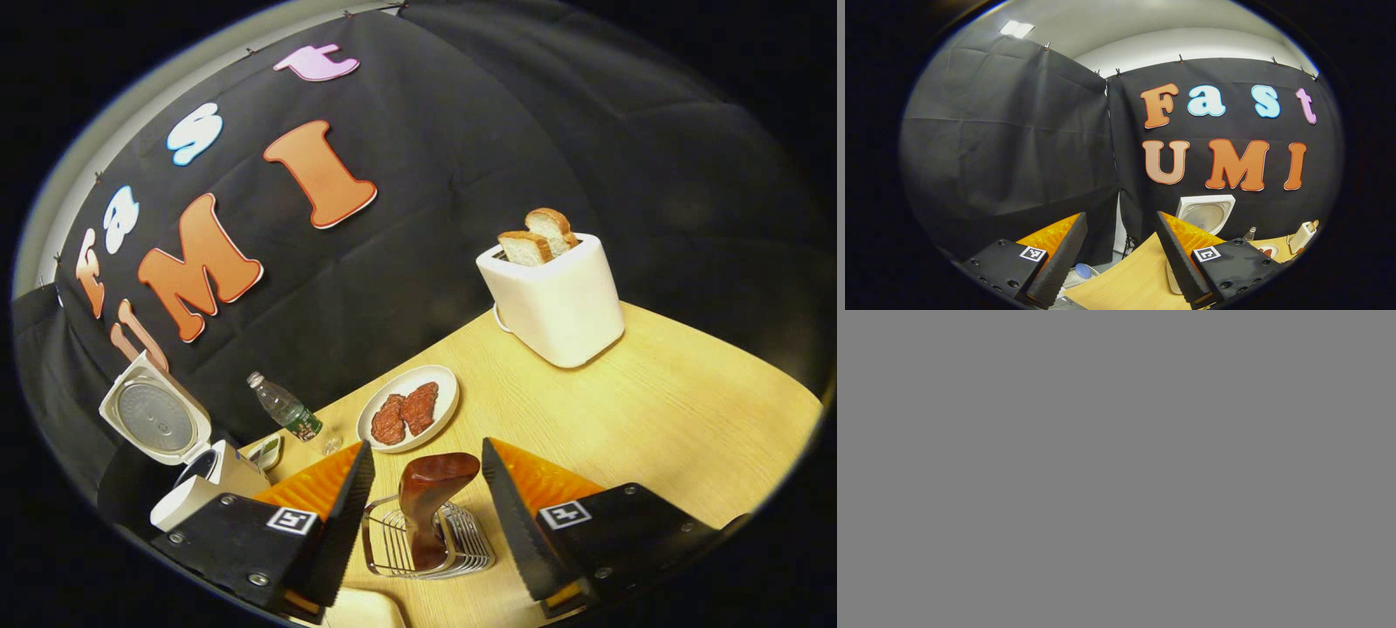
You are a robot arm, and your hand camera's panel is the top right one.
Point [1148, 173] appears at a camera distance of one hundred two centimetres.
Point [1178, 86] appears at a camera distance of eighty-three centimetres.
Point [1134, 256] appears at a camera distance of sixty-one centimetres.
Point [1110, 180] appears at a camera distance of one hundred six centimetres.
Point [1069, 154] appears at a camera distance of seventy-seven centimetres.
Point [1094, 112] appears at a camera distance of one hundred two centimetres.
The camera sees point [1037, 242] at a depth of eight centimetres.
